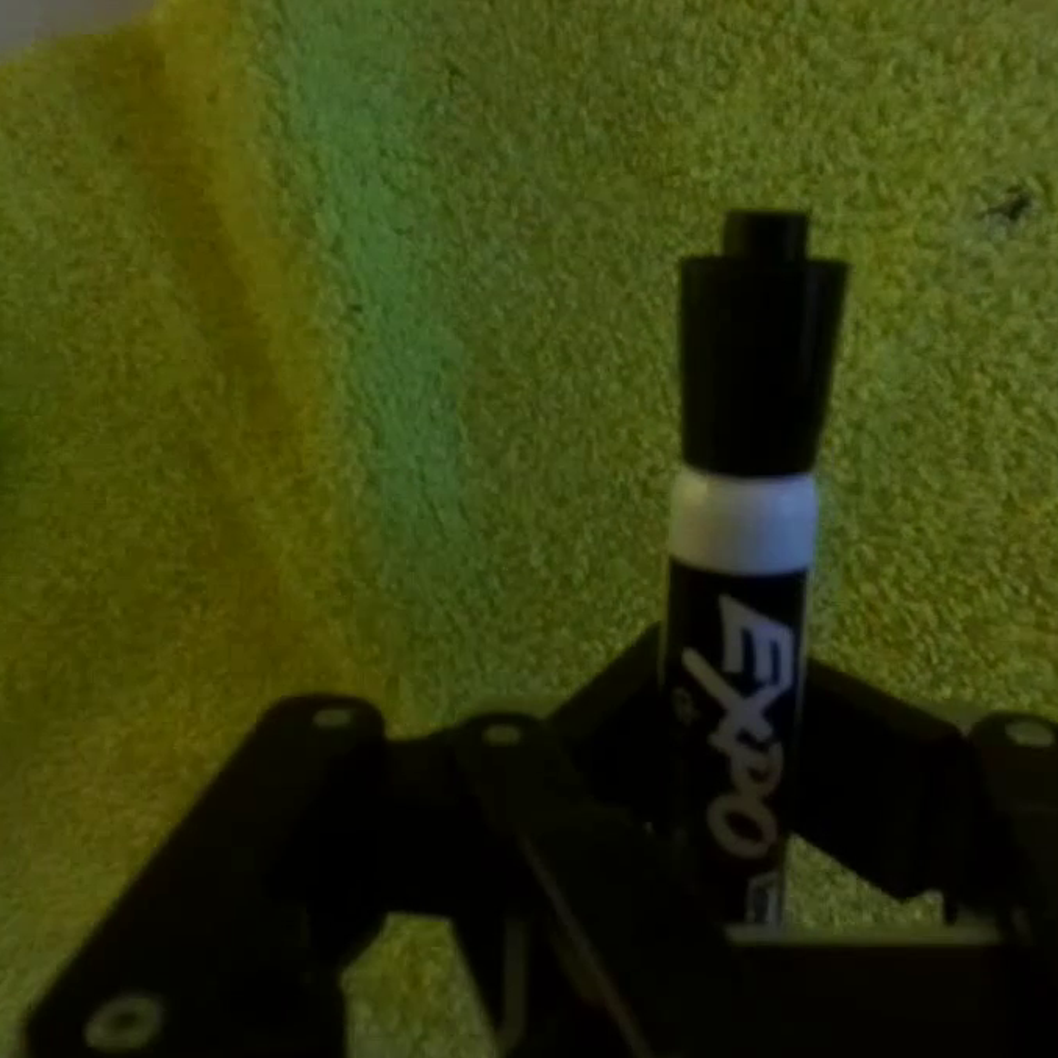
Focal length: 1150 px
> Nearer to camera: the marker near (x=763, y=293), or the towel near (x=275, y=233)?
marker
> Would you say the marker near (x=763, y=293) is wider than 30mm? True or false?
false
